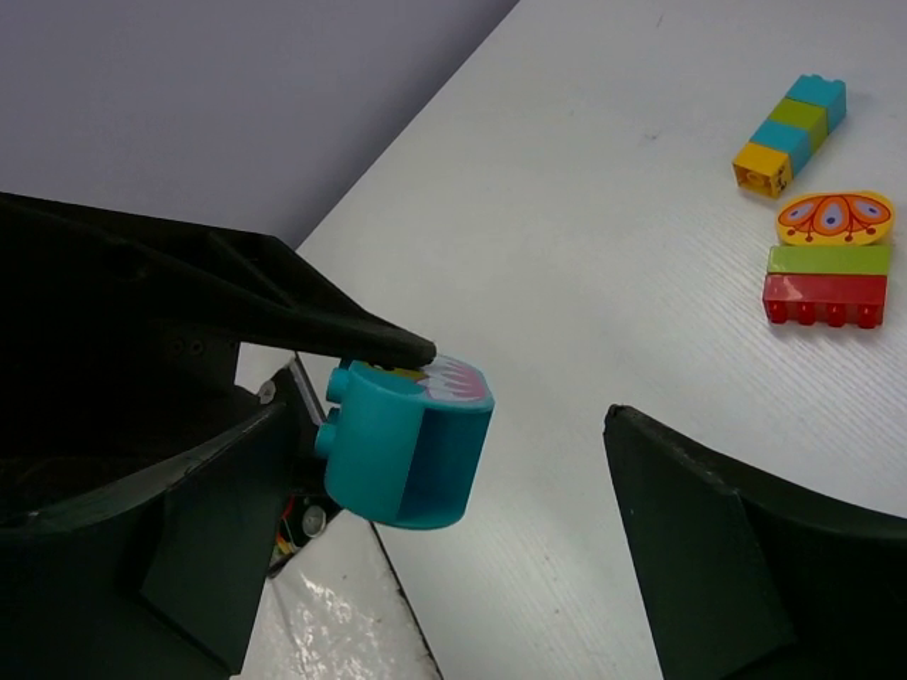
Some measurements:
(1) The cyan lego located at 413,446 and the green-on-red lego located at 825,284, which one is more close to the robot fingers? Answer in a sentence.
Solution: Relative to the fingertips, the closer of the cyan lego located at 413,446 and the green-on-red lego located at 825,284 is the cyan lego.
